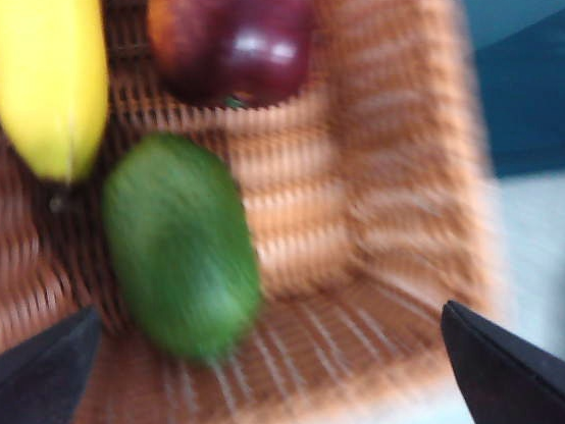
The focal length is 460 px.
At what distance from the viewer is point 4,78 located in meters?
0.150

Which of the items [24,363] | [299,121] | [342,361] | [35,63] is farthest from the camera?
[299,121]

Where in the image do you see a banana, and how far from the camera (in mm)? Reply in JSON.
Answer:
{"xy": [42, 63], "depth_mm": 151}

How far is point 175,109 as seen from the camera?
200 millimetres

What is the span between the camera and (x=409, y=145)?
191 mm

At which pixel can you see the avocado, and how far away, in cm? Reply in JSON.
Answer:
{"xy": [180, 246], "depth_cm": 15.5}

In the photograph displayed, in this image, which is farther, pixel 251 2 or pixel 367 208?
pixel 367 208

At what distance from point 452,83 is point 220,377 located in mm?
140

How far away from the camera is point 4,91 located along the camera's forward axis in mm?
150

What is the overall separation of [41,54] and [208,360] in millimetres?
126

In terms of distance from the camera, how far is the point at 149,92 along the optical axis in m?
0.198

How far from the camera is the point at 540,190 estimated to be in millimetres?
252

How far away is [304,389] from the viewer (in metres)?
0.167

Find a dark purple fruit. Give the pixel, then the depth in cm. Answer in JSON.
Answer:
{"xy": [235, 27], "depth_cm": 15.0}

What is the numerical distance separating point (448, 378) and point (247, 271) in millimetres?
81

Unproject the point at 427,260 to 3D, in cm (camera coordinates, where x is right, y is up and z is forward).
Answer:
(6.0, -2.0, 19.4)

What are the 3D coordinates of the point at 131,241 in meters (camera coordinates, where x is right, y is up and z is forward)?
(-0.052, -0.010, 0.158)

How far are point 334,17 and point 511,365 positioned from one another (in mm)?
169

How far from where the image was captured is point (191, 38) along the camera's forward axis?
154mm

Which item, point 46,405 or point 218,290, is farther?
point 218,290
